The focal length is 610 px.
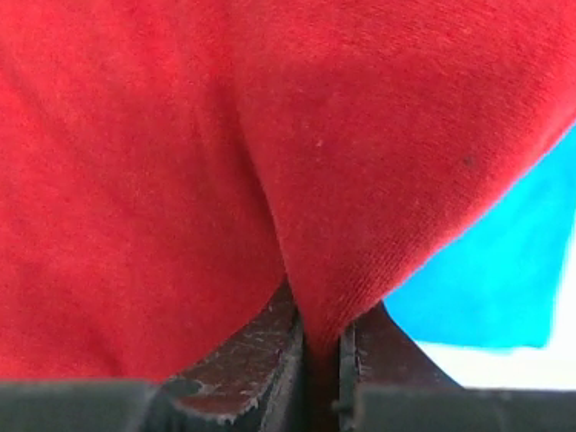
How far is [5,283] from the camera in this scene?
0.673 feet

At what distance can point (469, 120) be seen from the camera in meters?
0.106

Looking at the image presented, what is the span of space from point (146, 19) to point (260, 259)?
7.1 centimetres

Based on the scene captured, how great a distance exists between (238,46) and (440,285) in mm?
288

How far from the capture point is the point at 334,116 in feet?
0.378

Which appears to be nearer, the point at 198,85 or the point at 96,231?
the point at 198,85

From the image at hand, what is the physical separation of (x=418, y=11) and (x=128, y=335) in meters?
0.127

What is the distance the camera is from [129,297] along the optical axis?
183 mm

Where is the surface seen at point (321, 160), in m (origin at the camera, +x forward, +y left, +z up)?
(0.116, -0.007, 0.011)

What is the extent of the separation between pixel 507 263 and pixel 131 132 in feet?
1.007

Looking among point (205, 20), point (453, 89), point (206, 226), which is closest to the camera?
point (453, 89)

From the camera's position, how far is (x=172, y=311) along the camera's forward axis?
0.177m

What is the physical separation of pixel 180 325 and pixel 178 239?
25 millimetres

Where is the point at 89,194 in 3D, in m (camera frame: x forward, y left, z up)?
(0.187, 0.058, 0.007)

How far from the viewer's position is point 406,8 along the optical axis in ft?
0.362

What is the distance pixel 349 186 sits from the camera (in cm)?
11.3

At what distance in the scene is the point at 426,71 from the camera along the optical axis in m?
0.108

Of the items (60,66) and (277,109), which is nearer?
(277,109)

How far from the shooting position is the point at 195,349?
0.570ft

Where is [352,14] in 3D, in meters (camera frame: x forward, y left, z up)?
(0.115, -0.012, 0.039)

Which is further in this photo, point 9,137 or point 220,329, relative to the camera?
point 9,137

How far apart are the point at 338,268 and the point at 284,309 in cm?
1.2

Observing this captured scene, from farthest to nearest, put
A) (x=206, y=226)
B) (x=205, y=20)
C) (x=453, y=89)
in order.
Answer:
1. (x=206, y=226)
2. (x=205, y=20)
3. (x=453, y=89)
